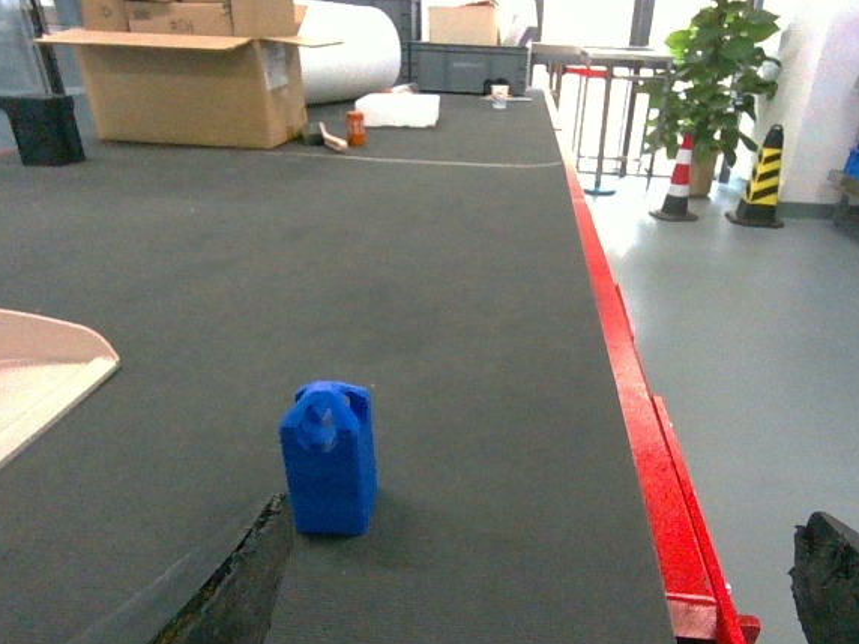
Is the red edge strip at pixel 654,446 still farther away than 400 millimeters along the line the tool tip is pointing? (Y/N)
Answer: N
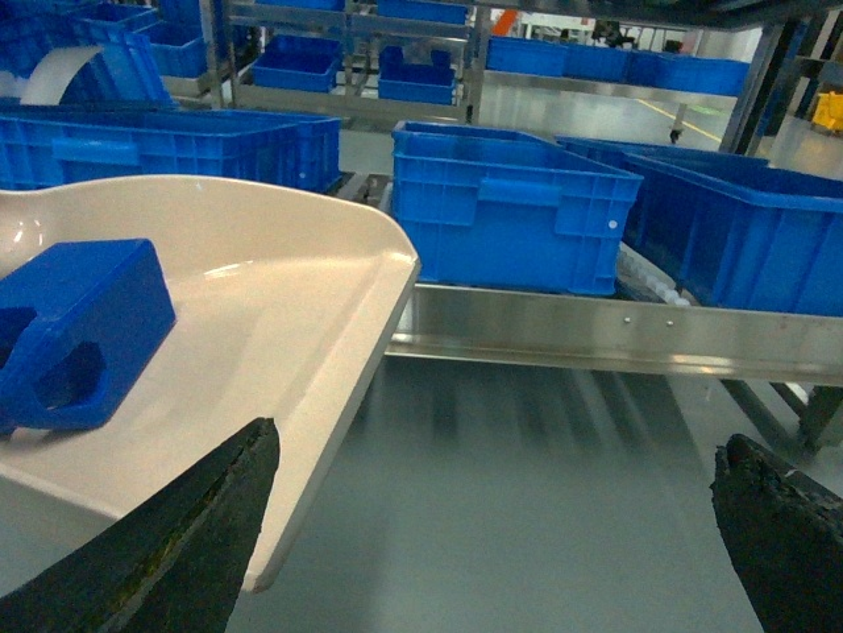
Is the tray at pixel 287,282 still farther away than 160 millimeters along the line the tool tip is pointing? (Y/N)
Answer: Y
